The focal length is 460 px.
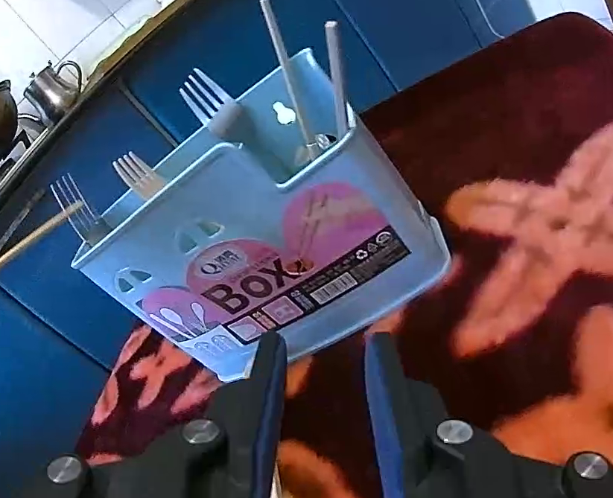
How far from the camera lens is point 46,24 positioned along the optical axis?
982 mm

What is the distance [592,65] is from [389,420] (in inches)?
13.23

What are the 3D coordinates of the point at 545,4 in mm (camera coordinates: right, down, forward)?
(826, -845, 1258)

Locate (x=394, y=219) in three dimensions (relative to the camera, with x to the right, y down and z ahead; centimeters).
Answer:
(4.7, -1.6, 23.9)

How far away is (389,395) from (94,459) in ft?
1.188

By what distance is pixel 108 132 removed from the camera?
0.684 m

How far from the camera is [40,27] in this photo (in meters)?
0.976

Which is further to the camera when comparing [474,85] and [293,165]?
[474,85]

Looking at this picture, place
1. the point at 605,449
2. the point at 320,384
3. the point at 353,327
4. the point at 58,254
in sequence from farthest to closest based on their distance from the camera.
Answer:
the point at 58,254
the point at 353,327
the point at 320,384
the point at 605,449

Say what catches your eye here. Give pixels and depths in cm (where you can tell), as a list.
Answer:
- chopstick [11,251]
- box [262,251]: 24.1 cm

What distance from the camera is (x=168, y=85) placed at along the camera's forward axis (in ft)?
2.382

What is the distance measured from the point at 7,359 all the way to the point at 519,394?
75.9 centimetres

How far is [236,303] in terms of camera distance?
0.267 m

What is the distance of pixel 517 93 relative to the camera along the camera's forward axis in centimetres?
32.6

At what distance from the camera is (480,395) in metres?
0.185

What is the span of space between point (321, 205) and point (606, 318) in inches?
5.79

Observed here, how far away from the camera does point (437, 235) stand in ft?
0.913

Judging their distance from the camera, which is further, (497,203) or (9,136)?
(9,136)
